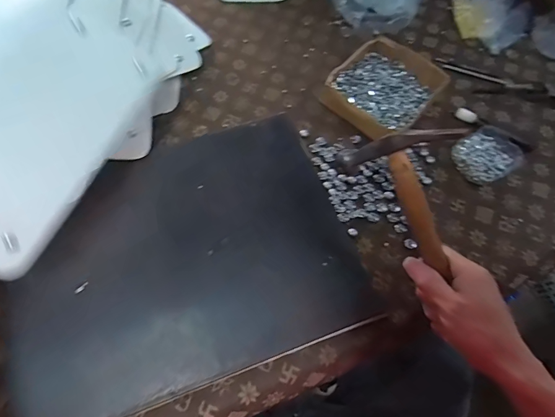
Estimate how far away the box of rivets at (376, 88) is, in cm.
54.6
